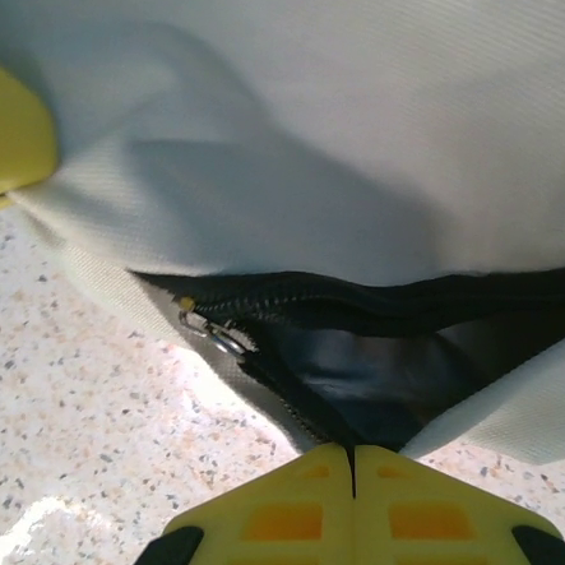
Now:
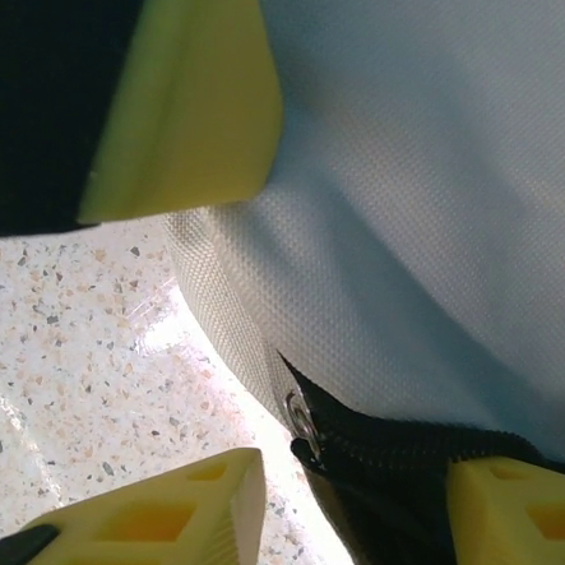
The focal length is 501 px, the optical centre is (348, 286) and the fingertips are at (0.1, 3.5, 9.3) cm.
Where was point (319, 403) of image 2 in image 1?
[182, 291]
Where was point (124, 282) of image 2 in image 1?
[46, 307]
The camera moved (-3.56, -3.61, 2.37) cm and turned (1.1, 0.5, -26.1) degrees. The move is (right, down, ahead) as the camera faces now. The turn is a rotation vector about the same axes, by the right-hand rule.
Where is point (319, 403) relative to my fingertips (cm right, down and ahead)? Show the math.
Same point in image 1: (182, 291)
Lens distortion: small
Without the rotation = (182, 291) rotated by (-1.1, -0.5, 26.1) degrees = (190, 226)
Disparity in y = 226 − 403 = -177 px
Pixels from centre = 226 − 286 = -60 px
Depth = (focal length × move down − pixels from centre × move ahead) / disparity = (501 × (-3.61) − (-60) × 2.37) / (-177) = (-1808.61 − (-142.2)) / (-177) = -1666.41 / (-177) = 9.4 cm
Right of the camera = (x − centre x) × depth / focal length = (319 − 348) × 9.4 / 501 = -0.5 cm
Down from the camera = (y − centre y) × depth / focal length = (403 − 286) × 9.4 / 501 = 2.2 cm
From the fingertips = (right, down, depth) − fingertips = (-0.5, 2.2, 9.4) − (0.1, 3.5, 9.3) = (-0.6, -1.3, 0.1) cm
Between the fingers? maybe
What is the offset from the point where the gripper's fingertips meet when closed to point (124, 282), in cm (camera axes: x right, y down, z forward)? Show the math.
Same point in image 1: (46, 307)
Lens distortion: small
Without the rotation = (46, 307) rotated by (-1.1, -0.5, 26.1) degrees = (60, 180)
Disparity in y = 180 − 282 = -102 px
Pixels from centre = 180 − 286 = -106 px
Depth = (focal length × move down − pixels from centre × move ahead) / disparity = (501 × (-3.61) − (-106) × 2.37) / (-102) = (-1808.61 − (-251.22)) / (-102) = -1557.39 / (-102) = 15.3 cm
Right of the camera = (x − centre x) × depth / focal length = (124 − 348) × 15.3 / 501 = -6.8 cm
Down from the camera = (y − centre y) × depth / focal length = (282 − 286) × 15.3 / 501 = -0.1 cm
From the fingertips = (right, down, depth) − fingertips = (-6.8, -0.1, 15.3) − (0.1, 3.5, 9.3) = (-6.9, -3.6, 6.0) cm
Between the fingers? no
